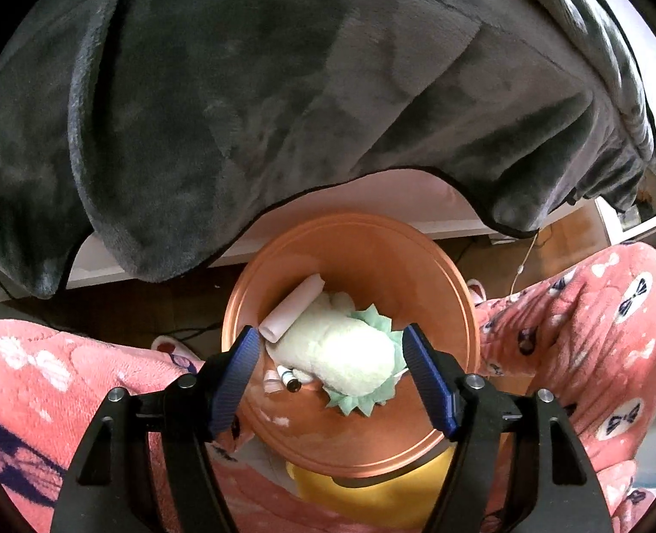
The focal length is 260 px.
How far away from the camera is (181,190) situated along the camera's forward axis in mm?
92

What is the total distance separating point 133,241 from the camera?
9.6 cm

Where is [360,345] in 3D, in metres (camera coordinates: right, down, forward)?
(0.039, 0.097, 0.311)

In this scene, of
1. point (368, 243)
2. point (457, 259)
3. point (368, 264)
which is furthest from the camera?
point (457, 259)

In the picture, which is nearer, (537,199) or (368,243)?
(537,199)

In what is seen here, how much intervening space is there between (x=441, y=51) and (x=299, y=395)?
380 mm

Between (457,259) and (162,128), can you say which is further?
(457,259)

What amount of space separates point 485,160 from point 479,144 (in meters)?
0.016

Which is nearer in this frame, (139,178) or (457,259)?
(139,178)

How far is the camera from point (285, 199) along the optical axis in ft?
0.550

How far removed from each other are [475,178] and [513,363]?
0.841 ft

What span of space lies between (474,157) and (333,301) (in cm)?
26.1

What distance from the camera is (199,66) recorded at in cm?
5.2

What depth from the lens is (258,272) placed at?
218mm

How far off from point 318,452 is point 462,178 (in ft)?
0.896

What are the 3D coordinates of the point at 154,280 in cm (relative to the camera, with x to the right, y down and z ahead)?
(-9.7, 0.8, 12.4)

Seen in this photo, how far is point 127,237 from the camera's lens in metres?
0.091

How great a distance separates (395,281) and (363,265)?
0.154ft

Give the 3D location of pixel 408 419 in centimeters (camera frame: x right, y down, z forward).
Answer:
(8.8, 17.0, 24.7)

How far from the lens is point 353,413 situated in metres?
0.306

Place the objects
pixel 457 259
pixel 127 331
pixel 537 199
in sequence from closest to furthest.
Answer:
pixel 537 199 < pixel 127 331 < pixel 457 259

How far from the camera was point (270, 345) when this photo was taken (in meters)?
0.356

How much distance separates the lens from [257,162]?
10.9 centimetres
